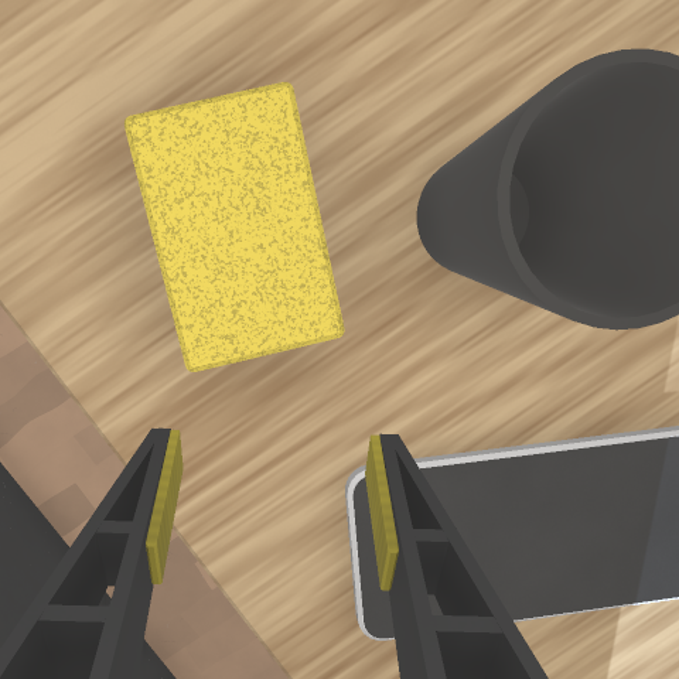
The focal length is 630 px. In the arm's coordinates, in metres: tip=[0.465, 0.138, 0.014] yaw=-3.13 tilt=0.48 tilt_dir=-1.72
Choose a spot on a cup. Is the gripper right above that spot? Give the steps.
Cup: at (603, 193)
Going straight down, the gripper lands at: (253, 365)
Error right in the image ≈ 0.110 m
Error up in the image ≈ 0.067 m
Image right, in the arm's axes = (cos(yaw), sin(yaw)) = (cos(-3.13), sin(-3.13)) = (-1.000, -0.012)
Image up, in the arm's axes = (-sin(yaw), cos(yaw)) = (0.012, -1.000)
Move = error right * image right + error up * image up = 0.110 * (-1.000, -0.012) + 0.067 * (0.012, -1.000) = (-0.109, -0.068) m
Goal = tip + move = (0.465, 0.138) + (-0.109, -0.068) = (0.356, 0.070) m
Distance to move = sqrt((-0.109)^2 + (-0.068)^2) = 0.128 m
Lined up (within 0.02 m)? 0.128 >= 0.02, so no
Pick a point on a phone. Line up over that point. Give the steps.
Phone: at (565, 522)
Going straight down, the gripper lands at: (253, 365)
Error right in the image ≈ 0.130 m
Error up in the image ≈ -0.063 m
Image right, in the arm's axes = (cos(yaw), sin(yaw)) = (cos(-3.13), sin(-3.13)) = (-1.000, -0.012)
Image up, in the arm's axes = (-sin(yaw), cos(yaw)) = (0.012, -1.000)
Move = error right * image right + error up * image up = 0.130 * (-1.000, -0.012) + (-0.063) * (0.012, -1.000) = (-0.131, 0.061) m
Goal = tip + move = (0.465, 0.138) + (-0.131, 0.061) = (0.334, 0.199) m
Distance to move = sqrt((-0.131)^2 + 0.061^2) = 0.145 m
Lined up before the move (within 0.02 m)? 0.145 >= 0.02, so no
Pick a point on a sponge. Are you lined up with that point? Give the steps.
Sponge: at (236, 225)
Going straight down, the gripper lands at: (253, 365)
Error right in the image ≈ -0.007 m
Error up in the image ≈ 0.053 m
Image right, in the arm's axes = (cos(yaw), sin(yaw)) = (cos(-3.13), sin(-3.13)) = (-1.000, -0.012)
Image up, in the arm's axes = (-sin(yaw), cos(yaw)) = (0.012, -1.000)
Move = error right * image right + error up * image up = -0.007 * (-1.000, -0.012) + 0.053 * (0.012, -1.000) = (0.008, -0.053) m
Goal = tip + move = (0.465, 0.138) + (0.008, -0.053) = (0.473, 0.085) m
Distance to move = sqrt(0.008^2 + (-0.053)^2) = 0.054 m
Lined up (within 0.02 m)? 0.054 >= 0.02, so no
